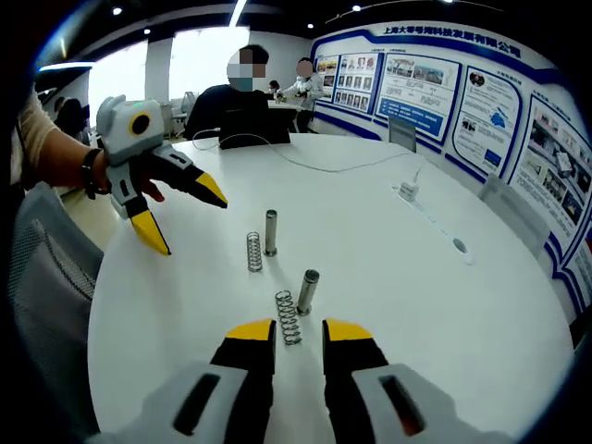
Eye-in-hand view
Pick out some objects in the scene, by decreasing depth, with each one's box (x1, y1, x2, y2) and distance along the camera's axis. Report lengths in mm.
white display board: [316, 56, 339, 101]; 2943 mm
white display board: [334, 53, 379, 113]; 2385 mm
gray chair: [388, 117, 416, 153]; 1580 mm
black laptop: [219, 109, 290, 149]; 505 mm
white power strip: [390, 182, 474, 265]; 392 mm
white power adapter: [399, 182, 419, 203]; 376 mm
metal spring: [246, 232, 263, 272]; 229 mm
metal pin: [265, 210, 278, 256]; 192 mm
metal spring: [275, 290, 302, 345]; 169 mm
metal pin: [297, 269, 320, 315]; 140 mm

